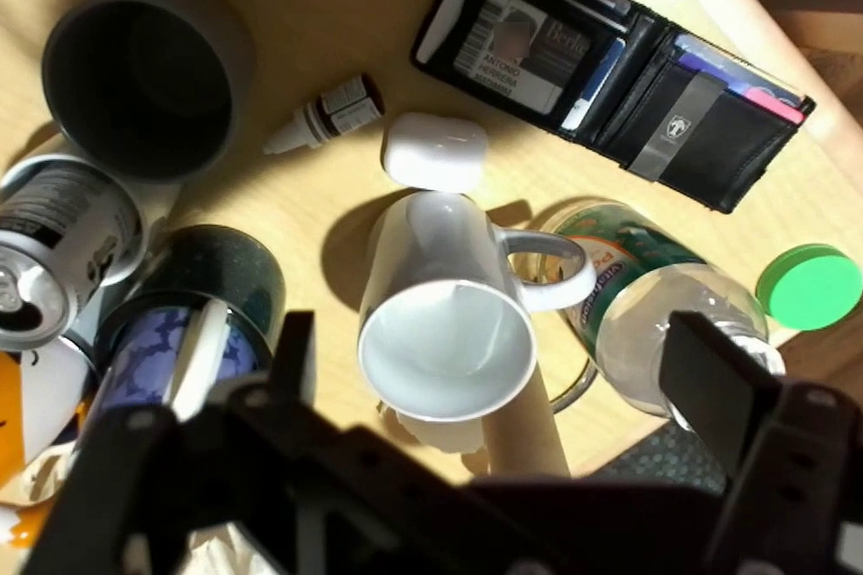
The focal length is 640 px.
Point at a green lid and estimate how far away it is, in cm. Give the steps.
Position in the image: (812, 284)
Opposite edges: (782, 323), (838, 251)
Apparent span = √((838 - 782)² + (323 - 251)²) = 91 px
True span ≈ 5.9 cm
Distance from the camera = focal length · true span / apparent span = 640 · 5.9 / 91 = 41.5 cm
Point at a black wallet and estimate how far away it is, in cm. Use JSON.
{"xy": [539, 41], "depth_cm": 35.8}
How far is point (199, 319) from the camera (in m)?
0.34
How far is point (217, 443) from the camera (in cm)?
11.1
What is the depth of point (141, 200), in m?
0.33
